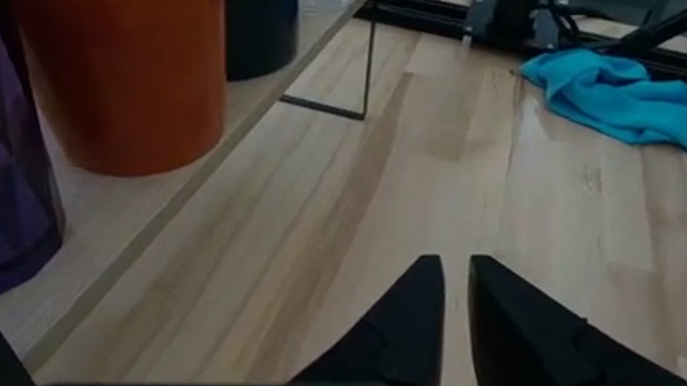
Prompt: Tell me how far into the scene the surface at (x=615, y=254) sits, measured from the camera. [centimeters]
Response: 43.8 centimeters

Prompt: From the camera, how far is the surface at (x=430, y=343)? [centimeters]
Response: 6.8 centimeters

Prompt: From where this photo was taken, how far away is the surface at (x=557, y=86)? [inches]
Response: 23.9 inches

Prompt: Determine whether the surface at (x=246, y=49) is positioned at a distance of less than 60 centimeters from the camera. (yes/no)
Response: yes

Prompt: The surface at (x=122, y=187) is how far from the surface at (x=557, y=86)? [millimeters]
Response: 509 millimeters

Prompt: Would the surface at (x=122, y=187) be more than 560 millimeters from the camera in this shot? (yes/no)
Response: no

